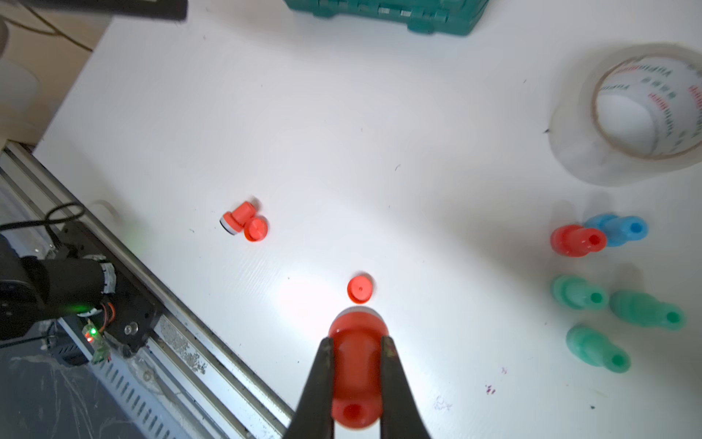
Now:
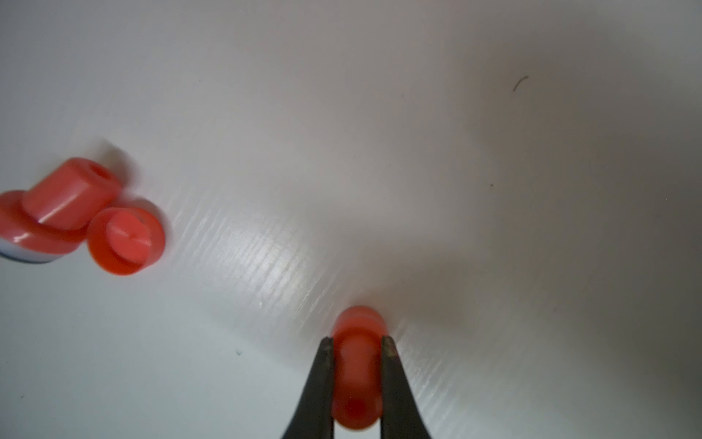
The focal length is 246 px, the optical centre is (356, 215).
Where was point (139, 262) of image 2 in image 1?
[257, 239]
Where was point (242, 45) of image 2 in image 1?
[297, 165]
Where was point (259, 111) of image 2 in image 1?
[300, 185]
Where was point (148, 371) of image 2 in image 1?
[255, 280]
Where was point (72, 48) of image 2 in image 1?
[249, 170]
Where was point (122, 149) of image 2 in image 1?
[257, 198]
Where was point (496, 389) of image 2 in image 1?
[394, 302]
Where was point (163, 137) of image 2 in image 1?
[270, 195]
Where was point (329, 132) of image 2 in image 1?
[323, 191]
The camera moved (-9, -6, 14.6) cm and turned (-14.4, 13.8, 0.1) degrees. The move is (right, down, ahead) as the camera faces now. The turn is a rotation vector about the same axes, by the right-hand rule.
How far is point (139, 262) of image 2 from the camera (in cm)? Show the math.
Same point in image 1: (257, 239)
Lens distortion: small
Corrected for the turn = (257, 239) rotated by (14.4, -13.8, -0.1) degrees = (178, 176)
Parallax in y = 176 - 262 = -86 px
Pixels from centre = 176 - 215 = -39 px
Depth = (focal length * move down - pixels from centre * move ahead) / parallax = (246 * (-6) - (-39) * 14.6) / (-86) = (-1476 - (-569.4)) / (-86) = -906.6 / (-86) = 10.5 cm
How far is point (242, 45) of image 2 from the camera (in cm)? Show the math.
Same point in image 1: (297, 165)
Lens distortion: small, but non-square pixels can throw off triangulation
Estimated depth ~ 9.3 cm
